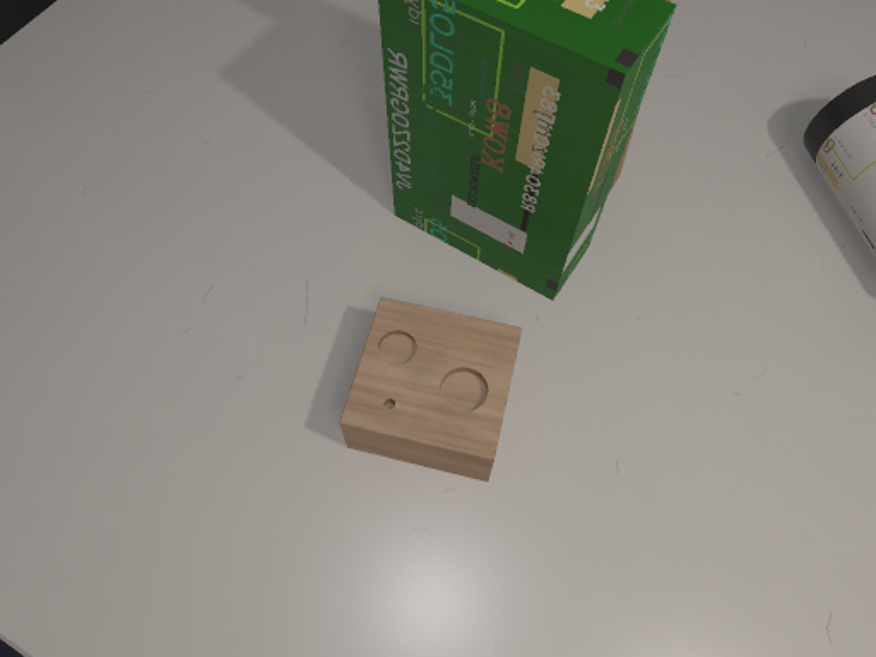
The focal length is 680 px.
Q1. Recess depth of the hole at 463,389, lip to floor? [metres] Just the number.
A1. 0.005

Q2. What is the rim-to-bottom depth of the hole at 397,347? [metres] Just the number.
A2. 0.004

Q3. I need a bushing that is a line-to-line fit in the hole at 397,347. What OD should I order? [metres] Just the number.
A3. 0.017

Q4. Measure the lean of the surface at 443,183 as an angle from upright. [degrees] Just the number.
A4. 0

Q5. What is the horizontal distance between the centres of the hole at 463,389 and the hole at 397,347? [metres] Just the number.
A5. 0.034

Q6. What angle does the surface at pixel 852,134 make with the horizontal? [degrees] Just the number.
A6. 61

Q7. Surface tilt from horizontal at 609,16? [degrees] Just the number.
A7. 0

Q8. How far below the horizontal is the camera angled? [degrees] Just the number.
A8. 62

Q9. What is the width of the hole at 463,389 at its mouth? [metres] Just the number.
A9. 0.020

